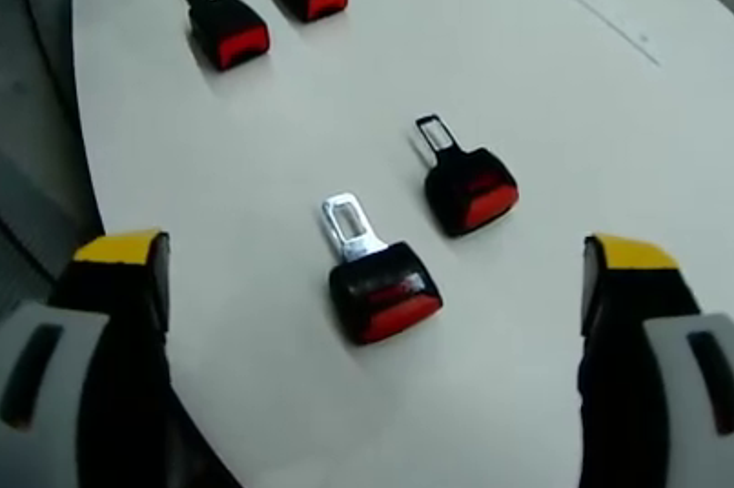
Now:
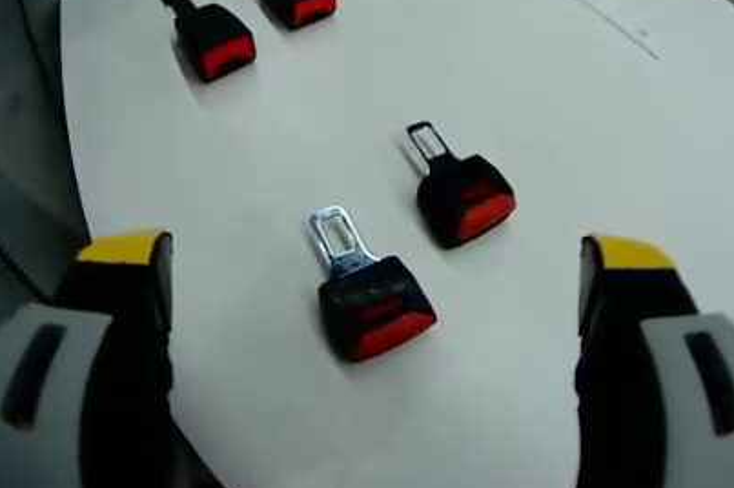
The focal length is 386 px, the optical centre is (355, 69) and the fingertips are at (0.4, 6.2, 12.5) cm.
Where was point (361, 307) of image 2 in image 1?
[370, 291]
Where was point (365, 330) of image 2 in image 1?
[374, 313]
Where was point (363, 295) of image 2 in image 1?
[372, 280]
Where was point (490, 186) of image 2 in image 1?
[495, 178]
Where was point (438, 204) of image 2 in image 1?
[444, 195]
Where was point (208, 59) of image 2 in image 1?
[223, 48]
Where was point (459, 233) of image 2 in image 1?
[465, 223]
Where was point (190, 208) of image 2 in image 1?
[200, 196]
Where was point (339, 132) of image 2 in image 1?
[350, 122]
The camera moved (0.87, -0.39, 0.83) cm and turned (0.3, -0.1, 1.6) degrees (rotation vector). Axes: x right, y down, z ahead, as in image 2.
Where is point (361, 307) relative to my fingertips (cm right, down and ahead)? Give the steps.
Match in image 1: (370, 291)
Lens distortion: too large to triangulate
Estimated depth ≈ 16.2 cm
Right of the camera ≈ 0.3 cm
Down from the camera ≈ 11.6 cm
Offset = (right, down, depth) − fingertips = (0.3, 11.6, 16.2) − (0.4, 6.2, 12.5) = (-0.1, 5.4, 3.7) cm
Is that point where the fingertips would close? no
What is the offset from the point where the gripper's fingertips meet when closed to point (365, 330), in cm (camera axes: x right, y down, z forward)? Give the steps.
Match in image 1: (374, 313)
Lens distortion: too large to triangulate
Estimated depth ≈ 15.4 cm
Right of the camera ≈ 0.5 cm
Down from the camera ≈ 12.5 cm
Offset = (right, down, depth) − fingertips = (0.5, 12.5, 15.4) − (0.4, 6.2, 12.5) = (0.1, 6.3, 2.9) cm
Is that point where the fingertips would close? no
